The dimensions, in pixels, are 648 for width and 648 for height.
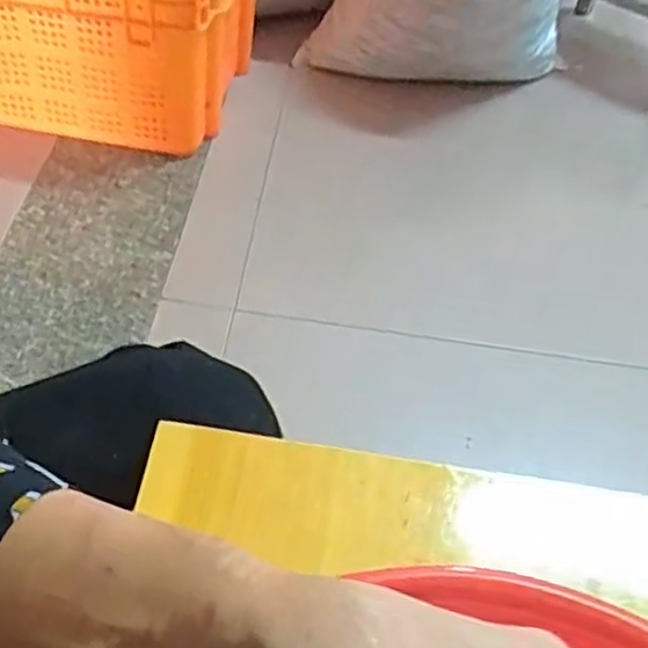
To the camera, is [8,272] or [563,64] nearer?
[8,272]

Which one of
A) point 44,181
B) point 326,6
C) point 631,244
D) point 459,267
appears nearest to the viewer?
point 44,181

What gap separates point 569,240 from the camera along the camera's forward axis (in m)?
1.83

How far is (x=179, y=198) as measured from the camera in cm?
123.8

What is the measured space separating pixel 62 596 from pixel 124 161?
115.0 centimetres

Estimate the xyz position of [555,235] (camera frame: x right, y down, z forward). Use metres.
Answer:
(0.490, -0.187, 1.838)

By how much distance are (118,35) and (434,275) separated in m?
1.07

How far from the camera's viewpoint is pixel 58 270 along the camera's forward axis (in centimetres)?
109.0

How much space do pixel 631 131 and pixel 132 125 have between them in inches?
37.70

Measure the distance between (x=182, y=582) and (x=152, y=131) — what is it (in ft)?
3.83

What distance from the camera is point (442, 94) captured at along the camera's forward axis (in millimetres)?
1665

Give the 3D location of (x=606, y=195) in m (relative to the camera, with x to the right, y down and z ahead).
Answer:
(0.565, -0.259, 1.754)

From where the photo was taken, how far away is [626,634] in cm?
26.3

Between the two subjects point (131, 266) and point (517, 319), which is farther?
point (517, 319)

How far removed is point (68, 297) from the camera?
1.06 m

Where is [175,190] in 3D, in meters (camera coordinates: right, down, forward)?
(-0.235, -0.206, 1.231)

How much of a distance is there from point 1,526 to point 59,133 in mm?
1191

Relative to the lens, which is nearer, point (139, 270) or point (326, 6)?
point (139, 270)

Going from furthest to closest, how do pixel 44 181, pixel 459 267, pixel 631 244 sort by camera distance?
pixel 459 267, pixel 631 244, pixel 44 181

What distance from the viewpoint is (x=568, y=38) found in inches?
65.91

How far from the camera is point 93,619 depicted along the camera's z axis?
7.96 inches

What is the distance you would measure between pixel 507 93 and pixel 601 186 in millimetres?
288

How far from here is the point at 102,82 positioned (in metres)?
1.20
